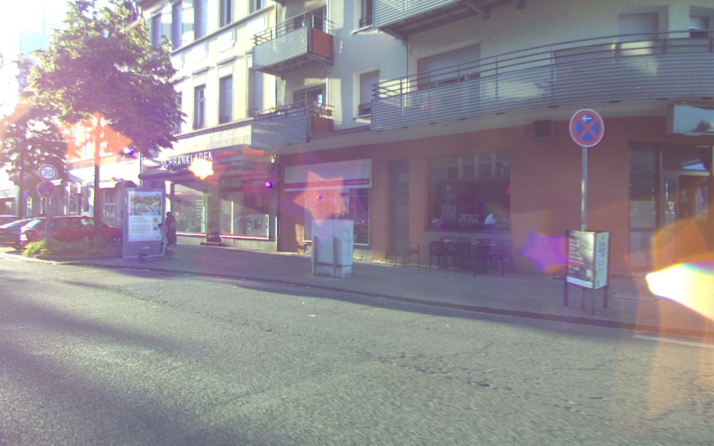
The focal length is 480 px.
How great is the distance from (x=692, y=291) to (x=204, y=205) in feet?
65.7

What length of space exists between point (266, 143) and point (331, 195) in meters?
3.93

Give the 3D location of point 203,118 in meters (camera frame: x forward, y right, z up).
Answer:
(23.51, -7.45, 4.98)

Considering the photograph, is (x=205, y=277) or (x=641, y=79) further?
(x=205, y=277)

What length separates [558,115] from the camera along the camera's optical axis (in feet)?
36.4

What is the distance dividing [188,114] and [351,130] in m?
12.9

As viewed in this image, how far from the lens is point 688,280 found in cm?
1029

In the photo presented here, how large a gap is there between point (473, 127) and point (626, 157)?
3696 mm

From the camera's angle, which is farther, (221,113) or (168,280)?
(221,113)

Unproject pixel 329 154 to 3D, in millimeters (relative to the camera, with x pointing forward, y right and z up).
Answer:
(16957, -967, 2334)

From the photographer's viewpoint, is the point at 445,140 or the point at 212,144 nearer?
the point at 445,140

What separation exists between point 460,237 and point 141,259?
10254 millimetres

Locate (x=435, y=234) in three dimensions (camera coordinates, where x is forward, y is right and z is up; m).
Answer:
(13.94, 2.28, -0.31)

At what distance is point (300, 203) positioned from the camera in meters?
18.0

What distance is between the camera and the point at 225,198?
21.7 meters

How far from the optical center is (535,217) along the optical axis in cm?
1189

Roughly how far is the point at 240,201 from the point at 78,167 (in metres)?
19.8

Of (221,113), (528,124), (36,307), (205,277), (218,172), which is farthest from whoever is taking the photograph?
(221,113)

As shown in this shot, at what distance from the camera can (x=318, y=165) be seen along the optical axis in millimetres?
17189

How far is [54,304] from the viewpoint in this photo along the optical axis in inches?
331

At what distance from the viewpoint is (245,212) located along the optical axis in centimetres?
2456

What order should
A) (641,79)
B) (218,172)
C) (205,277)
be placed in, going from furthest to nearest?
1. (218,172)
2. (205,277)
3. (641,79)

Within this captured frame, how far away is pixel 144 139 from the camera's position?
18.7 m
